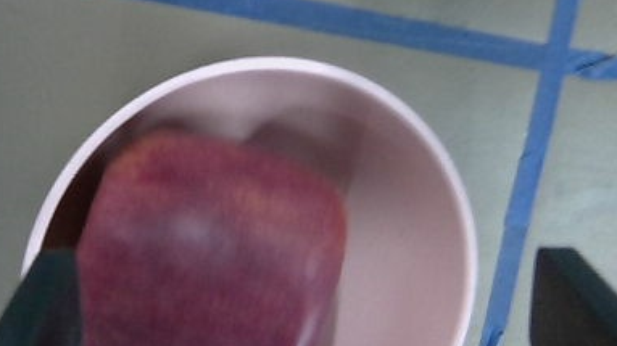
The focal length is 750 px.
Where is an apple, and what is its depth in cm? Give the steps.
Pixel: (211, 247)
Edges: (78, 247), (323, 328)
Apparent size = √((323 - 78)² + (328 - 247)²) = 258 px
Real size ≈ 6.7 cm
Depth = focal length × real size / apparent size = 750 × 6.7 / 258 = 19.5 cm
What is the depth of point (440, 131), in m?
0.264
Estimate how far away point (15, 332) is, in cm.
11.4
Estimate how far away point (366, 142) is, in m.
0.240
